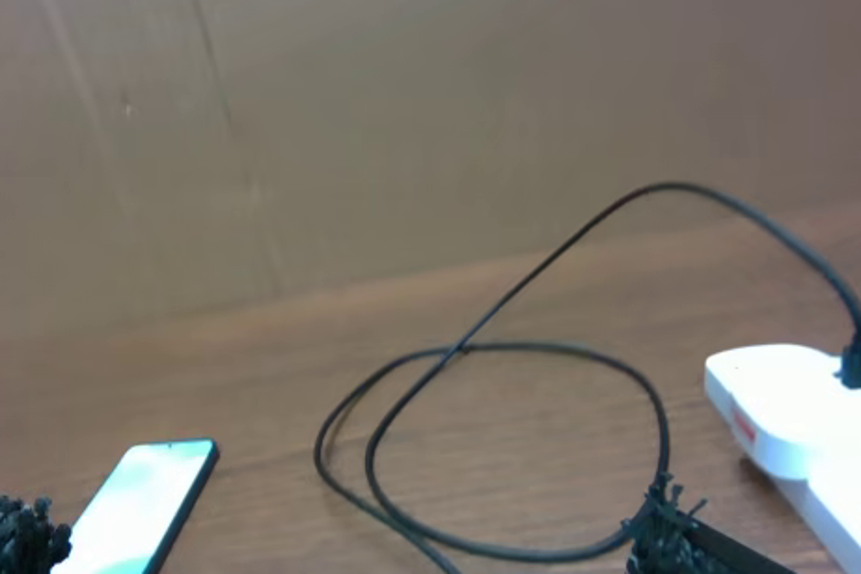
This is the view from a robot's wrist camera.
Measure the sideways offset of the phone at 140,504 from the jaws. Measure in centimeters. left: 13.3 cm
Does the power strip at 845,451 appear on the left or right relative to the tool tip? right
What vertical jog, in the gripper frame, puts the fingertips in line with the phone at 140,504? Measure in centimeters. down: 20.3 cm
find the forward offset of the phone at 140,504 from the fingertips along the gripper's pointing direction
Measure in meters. 0.229 m
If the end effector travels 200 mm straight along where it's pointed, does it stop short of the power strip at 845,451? no
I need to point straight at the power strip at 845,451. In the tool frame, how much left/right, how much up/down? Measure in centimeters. right: 21.5 cm, down: 9.1 cm
